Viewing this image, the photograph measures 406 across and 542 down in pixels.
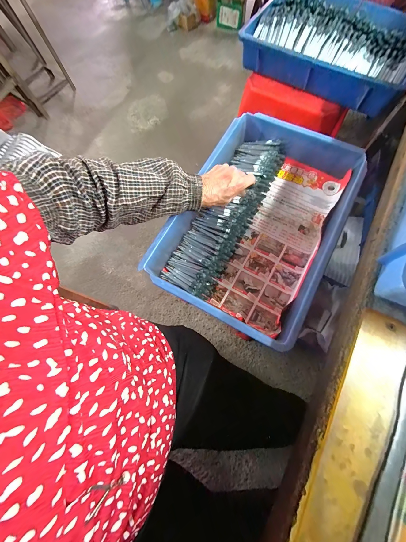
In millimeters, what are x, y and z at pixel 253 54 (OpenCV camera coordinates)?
(137, -587, 574)

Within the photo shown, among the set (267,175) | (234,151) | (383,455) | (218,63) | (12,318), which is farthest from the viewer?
(218,63)

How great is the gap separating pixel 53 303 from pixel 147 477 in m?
0.25

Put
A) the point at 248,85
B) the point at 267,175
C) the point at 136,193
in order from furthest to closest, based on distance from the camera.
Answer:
the point at 248,85
the point at 267,175
the point at 136,193

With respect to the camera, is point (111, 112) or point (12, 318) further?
point (111, 112)

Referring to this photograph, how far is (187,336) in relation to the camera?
0.43 metres

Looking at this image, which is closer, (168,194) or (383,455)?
(383,455)

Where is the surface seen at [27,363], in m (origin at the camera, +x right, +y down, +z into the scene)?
(-0.140, 0.073, 0.167)

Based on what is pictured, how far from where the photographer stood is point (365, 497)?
7.72 inches

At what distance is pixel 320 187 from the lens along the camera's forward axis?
0.49 metres

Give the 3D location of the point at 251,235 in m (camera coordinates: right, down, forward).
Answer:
(0.107, -0.077, 0.462)

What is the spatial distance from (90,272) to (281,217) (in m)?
0.88

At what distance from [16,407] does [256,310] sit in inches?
14.07

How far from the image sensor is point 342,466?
206 millimetres

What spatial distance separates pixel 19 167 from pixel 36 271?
0.451 ft

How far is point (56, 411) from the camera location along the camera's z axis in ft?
0.56

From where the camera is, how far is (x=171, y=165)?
339mm

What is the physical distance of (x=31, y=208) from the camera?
22.1 cm

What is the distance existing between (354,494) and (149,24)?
2435mm

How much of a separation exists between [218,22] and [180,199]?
1.81 m

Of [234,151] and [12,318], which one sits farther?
[234,151]

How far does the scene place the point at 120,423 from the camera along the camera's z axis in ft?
0.72

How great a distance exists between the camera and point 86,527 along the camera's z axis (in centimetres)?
18.2
